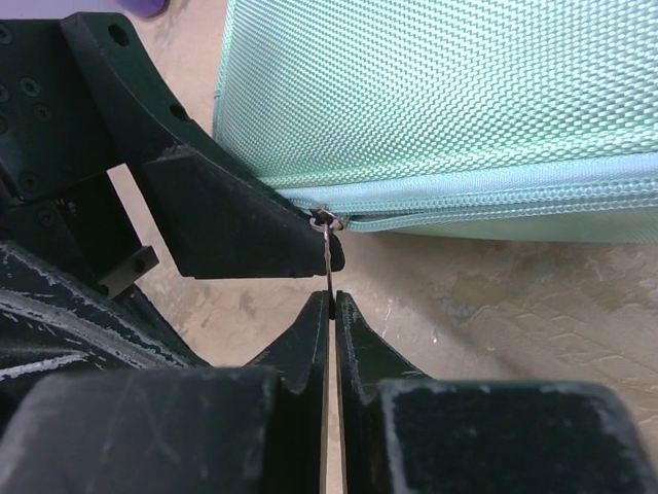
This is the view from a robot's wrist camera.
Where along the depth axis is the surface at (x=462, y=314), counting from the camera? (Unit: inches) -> 7.4 inches.
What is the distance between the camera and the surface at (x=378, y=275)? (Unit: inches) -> 8.6 inches.
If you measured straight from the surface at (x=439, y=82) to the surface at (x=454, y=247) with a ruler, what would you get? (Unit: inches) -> 4.2 inches.
